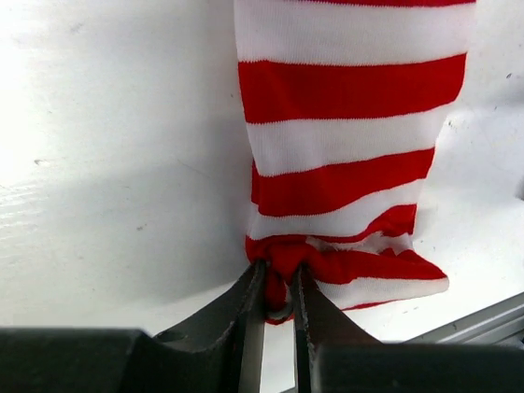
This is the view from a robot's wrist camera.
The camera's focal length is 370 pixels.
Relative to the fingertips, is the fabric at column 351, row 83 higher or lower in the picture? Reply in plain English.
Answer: The fabric at column 351, row 83 is higher in the picture.
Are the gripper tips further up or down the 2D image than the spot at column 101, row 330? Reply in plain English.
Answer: In the 2D image, the gripper tips appear further up.
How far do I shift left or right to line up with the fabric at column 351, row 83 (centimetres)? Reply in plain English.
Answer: That's 2.3cm right.
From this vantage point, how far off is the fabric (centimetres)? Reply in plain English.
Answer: The fabric sits about 11.7cm away.
